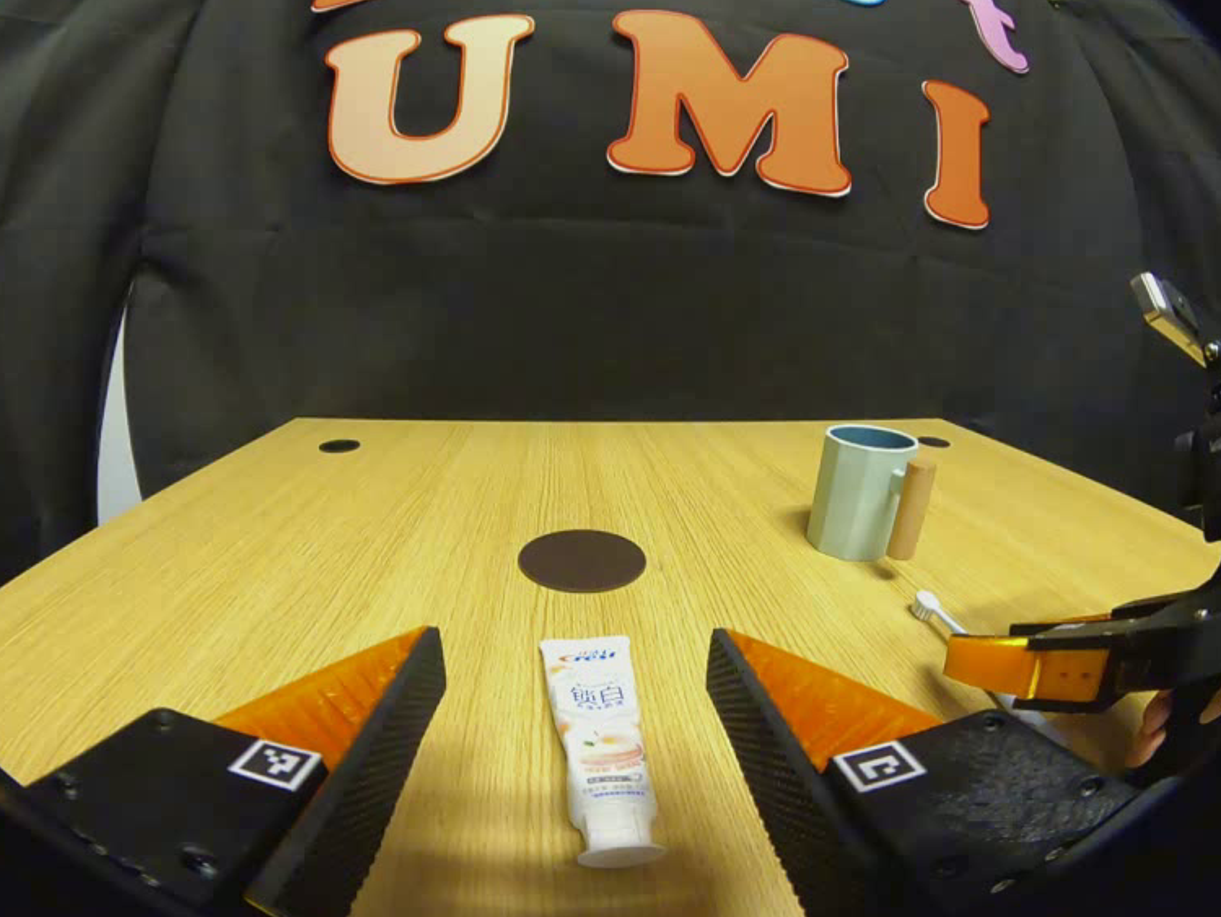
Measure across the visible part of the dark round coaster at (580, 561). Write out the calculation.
Physical size ≈ 10.1 cm
Edge pixels: (518, 561), (647, 561)
Size in pixels = 647 - 518 = 129 px
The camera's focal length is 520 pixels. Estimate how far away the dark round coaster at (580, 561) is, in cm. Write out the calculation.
Distance from the camera = focal length * physical size / size in pixels = 520 * 10.1 / 129 = 40.7 cm
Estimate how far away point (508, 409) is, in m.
0.781
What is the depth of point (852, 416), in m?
0.806
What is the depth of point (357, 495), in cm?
49.6
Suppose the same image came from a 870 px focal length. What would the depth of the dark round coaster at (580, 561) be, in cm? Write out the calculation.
Distance from the camera = focal length * physical size / size in pixels = 870 * 10.1 / 129 = 68.1 cm
